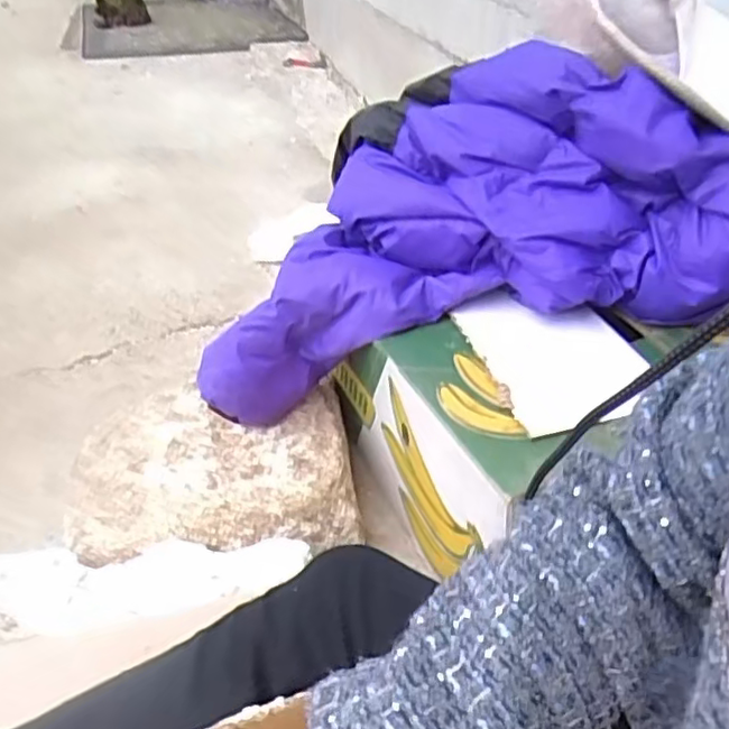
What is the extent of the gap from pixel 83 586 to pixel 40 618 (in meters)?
0.040

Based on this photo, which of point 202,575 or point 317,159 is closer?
point 202,575

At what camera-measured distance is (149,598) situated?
0.592 m

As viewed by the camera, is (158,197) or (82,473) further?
(158,197)

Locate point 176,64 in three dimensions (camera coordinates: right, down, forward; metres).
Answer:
(-0.573, -0.945, 2.513)

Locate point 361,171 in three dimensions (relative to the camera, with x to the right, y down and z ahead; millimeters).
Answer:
(3, -174, 679)

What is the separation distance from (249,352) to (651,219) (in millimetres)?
383

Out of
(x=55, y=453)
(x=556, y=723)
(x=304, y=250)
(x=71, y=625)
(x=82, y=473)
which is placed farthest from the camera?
(x=55, y=453)

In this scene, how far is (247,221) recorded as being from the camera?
1.473 m

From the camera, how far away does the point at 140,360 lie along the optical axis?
1079mm

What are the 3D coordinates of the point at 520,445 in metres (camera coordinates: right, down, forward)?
(0.117, 0.061, 0.511)

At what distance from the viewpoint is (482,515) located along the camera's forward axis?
0.519 metres

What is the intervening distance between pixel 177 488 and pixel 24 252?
2.716 feet

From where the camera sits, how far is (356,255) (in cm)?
68.0

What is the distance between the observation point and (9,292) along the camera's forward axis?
1.272m

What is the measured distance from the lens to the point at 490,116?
0.641 m

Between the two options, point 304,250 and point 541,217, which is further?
point 304,250

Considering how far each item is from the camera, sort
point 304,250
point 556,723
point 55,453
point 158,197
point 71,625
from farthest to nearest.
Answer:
point 158,197
point 55,453
point 304,250
point 71,625
point 556,723

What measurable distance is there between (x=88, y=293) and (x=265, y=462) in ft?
2.246

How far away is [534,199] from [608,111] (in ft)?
0.303

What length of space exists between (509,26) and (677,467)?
104.9 centimetres

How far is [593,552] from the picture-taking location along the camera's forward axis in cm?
29.2

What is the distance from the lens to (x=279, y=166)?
5.642 ft
